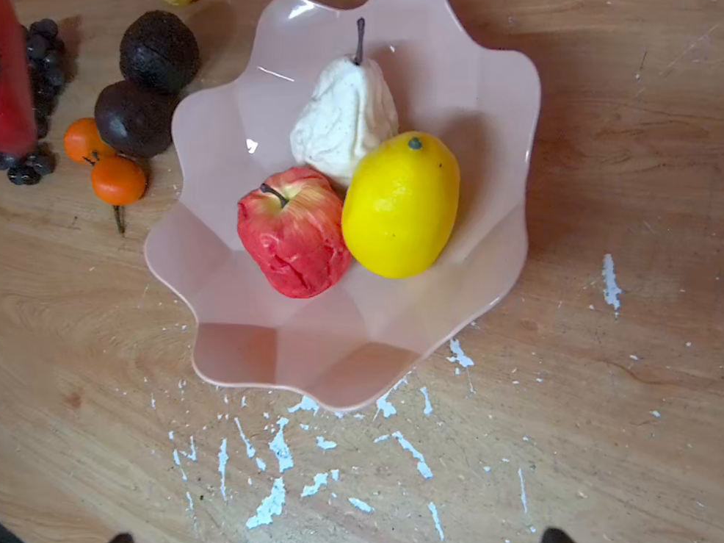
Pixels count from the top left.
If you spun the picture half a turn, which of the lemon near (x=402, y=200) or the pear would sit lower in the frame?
the pear
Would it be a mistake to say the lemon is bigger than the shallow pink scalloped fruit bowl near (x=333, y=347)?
yes
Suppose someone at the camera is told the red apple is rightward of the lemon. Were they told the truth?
no
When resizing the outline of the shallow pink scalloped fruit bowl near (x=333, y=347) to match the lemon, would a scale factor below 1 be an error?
no
